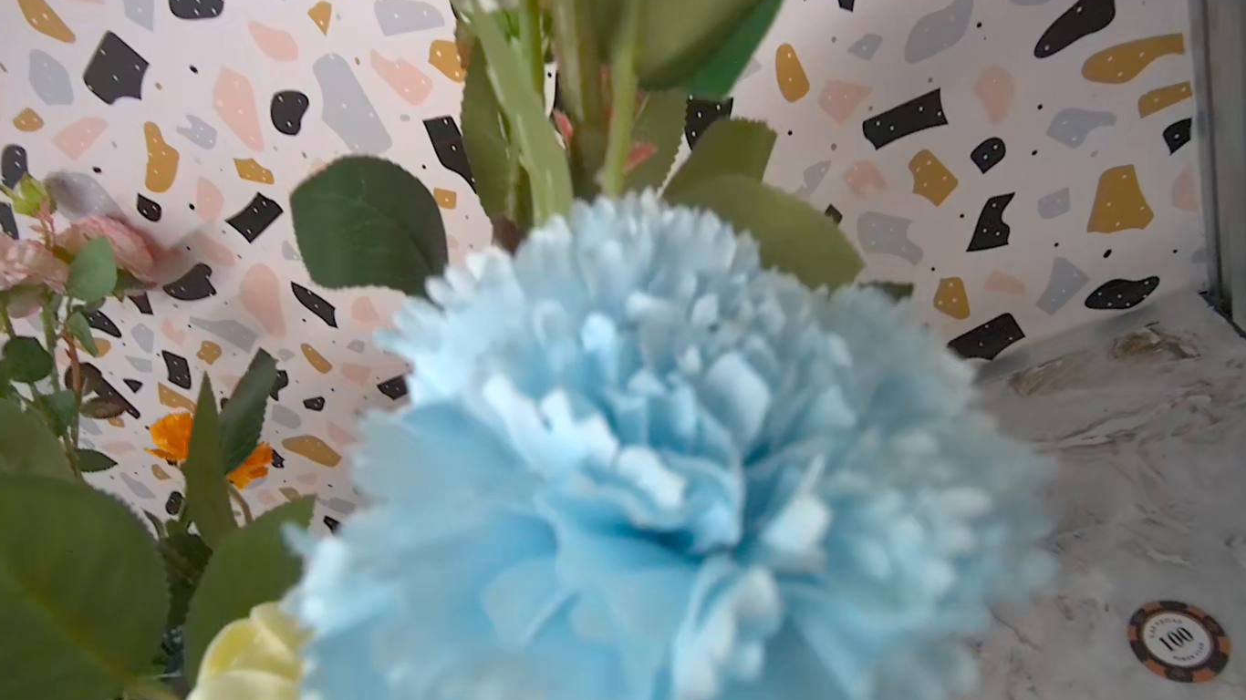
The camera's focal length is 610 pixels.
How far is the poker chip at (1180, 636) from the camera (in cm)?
30.1
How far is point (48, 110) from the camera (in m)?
0.479
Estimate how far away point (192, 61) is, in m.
0.449
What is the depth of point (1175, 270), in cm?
45.4
